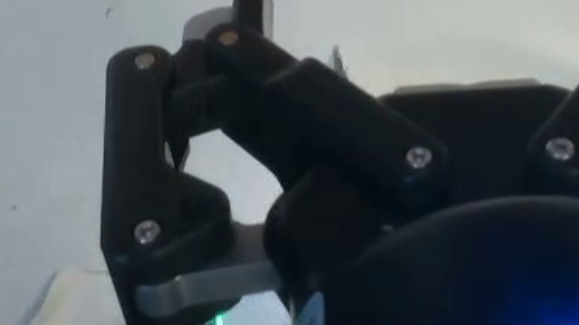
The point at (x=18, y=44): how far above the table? 0.0 inches
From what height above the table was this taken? 19.4 inches
